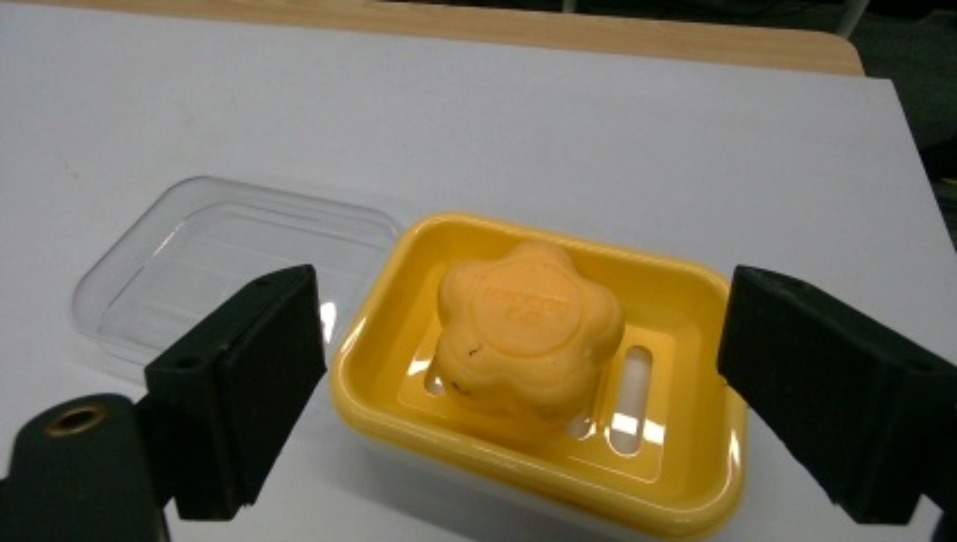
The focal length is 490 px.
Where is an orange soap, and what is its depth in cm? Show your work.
Location: (531, 328)
Edges: (439, 290), (606, 359)
Size in pixels = √((606 − 439)² + (359 − 290)²) = 181 px
Physical size ≈ 6.0 cm
Depth = focal length × physical size ÷ size in pixels = 490 × 6.0 ÷ 181 = 16.2 cm
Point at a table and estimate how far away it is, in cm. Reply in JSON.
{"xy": [633, 136], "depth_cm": 27.7}
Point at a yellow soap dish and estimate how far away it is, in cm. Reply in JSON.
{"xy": [373, 373], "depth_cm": 17.3}
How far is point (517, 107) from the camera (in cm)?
29.9
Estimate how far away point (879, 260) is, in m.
0.218
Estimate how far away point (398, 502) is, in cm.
16.8
